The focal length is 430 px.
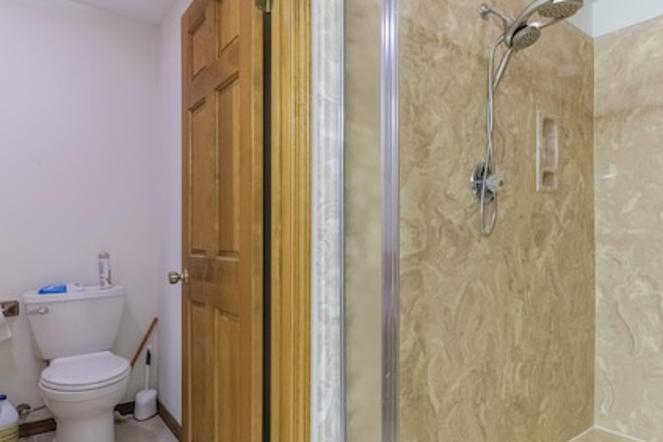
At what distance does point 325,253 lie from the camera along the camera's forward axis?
1.13 m

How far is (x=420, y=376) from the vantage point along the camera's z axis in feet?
4.43

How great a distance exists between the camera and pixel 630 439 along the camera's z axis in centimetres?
177

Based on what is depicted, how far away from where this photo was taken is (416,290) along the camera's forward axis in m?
1.35

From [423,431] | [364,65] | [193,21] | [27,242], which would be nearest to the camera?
[364,65]

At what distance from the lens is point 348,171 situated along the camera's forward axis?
1.15 m

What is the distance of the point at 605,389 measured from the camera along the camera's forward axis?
6.18 ft

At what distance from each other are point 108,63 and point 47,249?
3.51 ft

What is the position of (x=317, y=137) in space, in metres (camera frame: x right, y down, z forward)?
(-0.03, -0.22, 1.14)

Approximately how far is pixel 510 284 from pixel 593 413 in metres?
0.95

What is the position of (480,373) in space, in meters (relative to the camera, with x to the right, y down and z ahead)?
(0.56, 0.57, 1.50)

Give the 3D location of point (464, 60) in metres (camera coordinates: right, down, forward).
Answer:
(0.48, -0.56, 1.47)

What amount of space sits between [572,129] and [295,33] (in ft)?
4.62

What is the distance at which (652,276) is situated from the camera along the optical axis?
5.73 ft

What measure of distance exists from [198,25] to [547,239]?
1.65m

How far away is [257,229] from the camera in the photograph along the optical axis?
1.26m

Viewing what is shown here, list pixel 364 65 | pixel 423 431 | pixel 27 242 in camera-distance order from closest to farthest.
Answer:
pixel 364 65 → pixel 423 431 → pixel 27 242

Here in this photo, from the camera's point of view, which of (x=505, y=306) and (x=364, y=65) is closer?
(x=364, y=65)

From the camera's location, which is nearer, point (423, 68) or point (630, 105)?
point (423, 68)

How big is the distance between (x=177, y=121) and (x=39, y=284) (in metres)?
1.12

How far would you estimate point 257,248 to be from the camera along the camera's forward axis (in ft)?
4.13

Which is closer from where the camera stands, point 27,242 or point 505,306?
point 505,306

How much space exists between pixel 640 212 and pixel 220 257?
5.99ft
